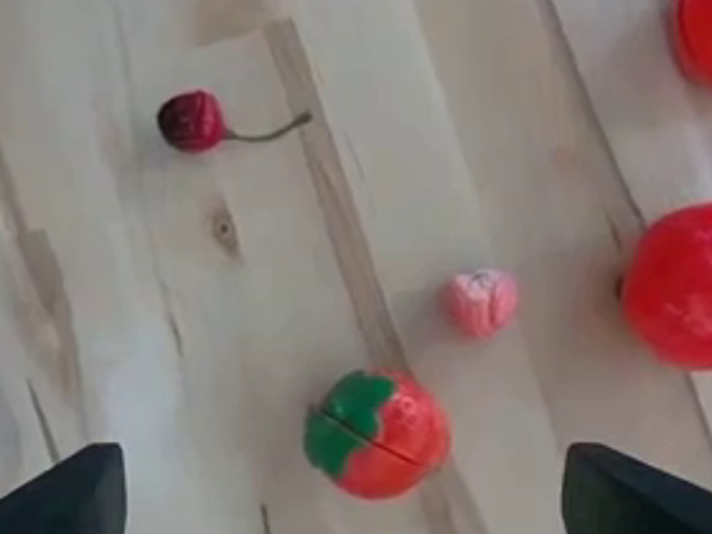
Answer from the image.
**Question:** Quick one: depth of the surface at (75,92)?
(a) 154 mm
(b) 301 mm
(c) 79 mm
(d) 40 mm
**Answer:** b

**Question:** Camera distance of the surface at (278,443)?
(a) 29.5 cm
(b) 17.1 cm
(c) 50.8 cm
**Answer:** a

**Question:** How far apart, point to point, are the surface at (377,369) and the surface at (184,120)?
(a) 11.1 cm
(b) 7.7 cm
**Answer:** a

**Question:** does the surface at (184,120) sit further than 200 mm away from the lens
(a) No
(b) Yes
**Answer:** b

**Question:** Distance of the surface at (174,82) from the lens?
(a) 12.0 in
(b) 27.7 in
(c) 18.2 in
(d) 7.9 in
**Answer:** a

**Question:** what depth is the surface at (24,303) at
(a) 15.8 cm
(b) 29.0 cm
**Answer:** b

